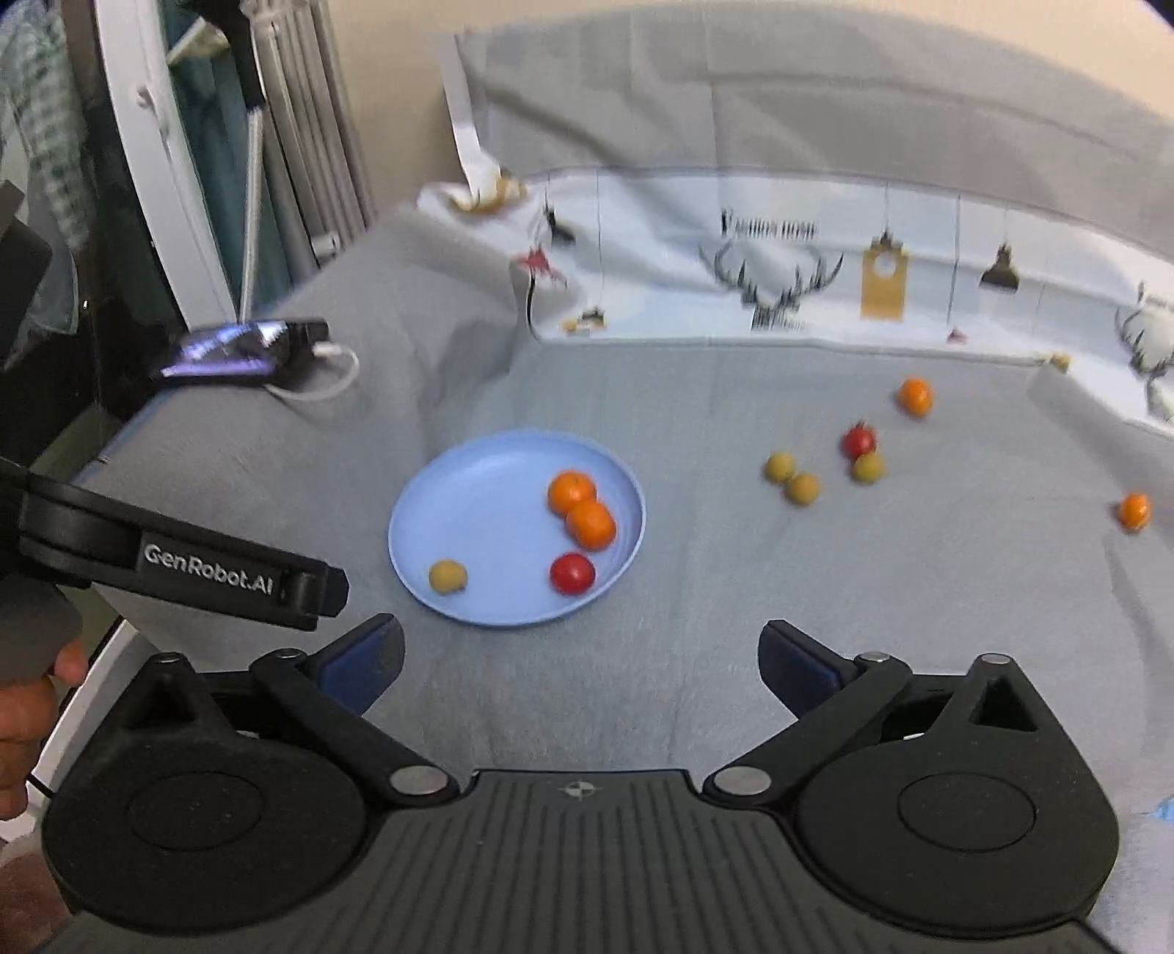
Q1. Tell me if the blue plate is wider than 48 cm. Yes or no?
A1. No

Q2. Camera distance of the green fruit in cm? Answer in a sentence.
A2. Relative to the camera, the green fruit sits at a depth of 37.9 cm.

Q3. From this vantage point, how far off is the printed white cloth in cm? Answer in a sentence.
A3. Seen from the camera, the printed white cloth lies at a depth of 61.7 cm.

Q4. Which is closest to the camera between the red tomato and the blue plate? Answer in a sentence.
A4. The nearer to the camera, of the red tomato and the blue plate, is the red tomato.

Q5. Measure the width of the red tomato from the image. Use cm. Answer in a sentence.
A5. Width-wise, the red tomato comes in at 3.1 cm.

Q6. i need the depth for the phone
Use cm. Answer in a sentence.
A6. The camera sees the phone at a depth of 36.4 cm.

